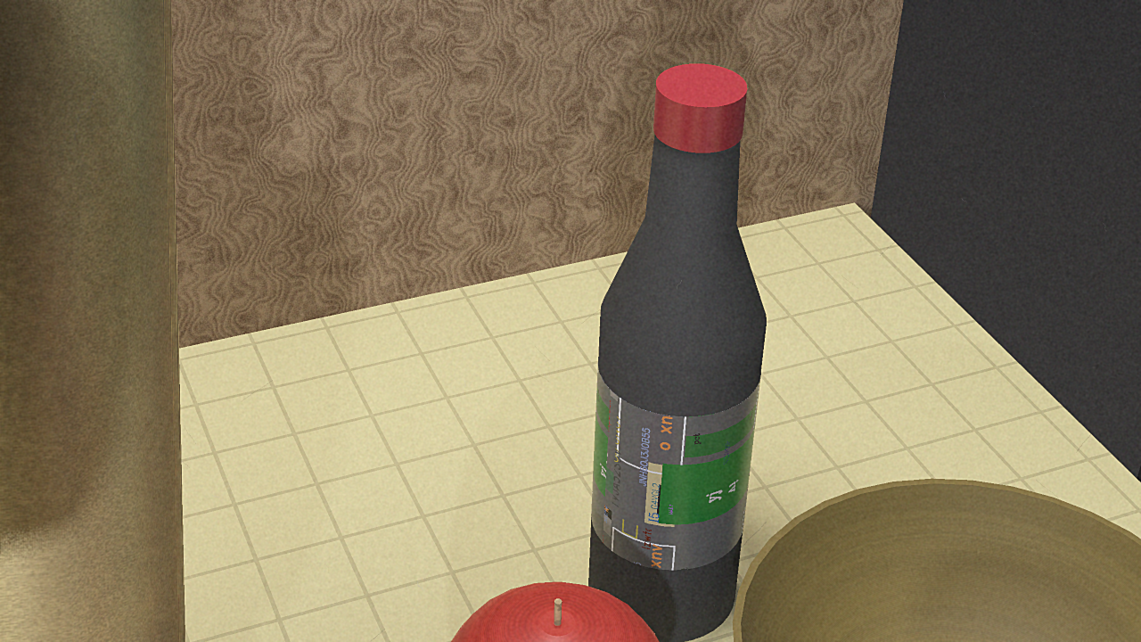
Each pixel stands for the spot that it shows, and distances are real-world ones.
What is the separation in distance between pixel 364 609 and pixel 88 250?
1.210 feet

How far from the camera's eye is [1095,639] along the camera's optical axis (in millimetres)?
660

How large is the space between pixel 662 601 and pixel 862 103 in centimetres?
35.1

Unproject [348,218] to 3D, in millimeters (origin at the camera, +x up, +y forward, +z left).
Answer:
(49, 820, 106)

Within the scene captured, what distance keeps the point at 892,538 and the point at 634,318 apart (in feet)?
0.52

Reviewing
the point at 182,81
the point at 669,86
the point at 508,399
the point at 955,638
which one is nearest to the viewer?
the point at 669,86

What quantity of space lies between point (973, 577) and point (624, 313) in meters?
0.19

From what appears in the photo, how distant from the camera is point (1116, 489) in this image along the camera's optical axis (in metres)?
0.76

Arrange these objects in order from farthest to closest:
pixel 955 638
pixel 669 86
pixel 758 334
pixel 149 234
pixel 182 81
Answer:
pixel 182 81, pixel 955 638, pixel 758 334, pixel 669 86, pixel 149 234

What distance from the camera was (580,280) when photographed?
878 mm

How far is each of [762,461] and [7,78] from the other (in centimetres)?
49.8

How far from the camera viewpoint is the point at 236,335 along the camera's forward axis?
0.83 meters

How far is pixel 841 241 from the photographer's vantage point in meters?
0.91

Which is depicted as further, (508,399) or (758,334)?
(508,399)

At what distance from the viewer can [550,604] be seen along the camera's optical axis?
586 mm

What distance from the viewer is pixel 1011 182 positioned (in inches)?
92.08

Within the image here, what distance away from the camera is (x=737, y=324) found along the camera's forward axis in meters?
0.60

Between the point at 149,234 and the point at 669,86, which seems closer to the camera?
the point at 149,234

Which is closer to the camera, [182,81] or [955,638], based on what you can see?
[955,638]

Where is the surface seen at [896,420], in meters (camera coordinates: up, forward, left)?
(-0.046, 0.793, -0.150)

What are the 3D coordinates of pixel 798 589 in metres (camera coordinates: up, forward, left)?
(-0.103, 0.659, -0.087)

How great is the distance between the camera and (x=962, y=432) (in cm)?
78.7

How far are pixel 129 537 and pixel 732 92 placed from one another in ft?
0.88
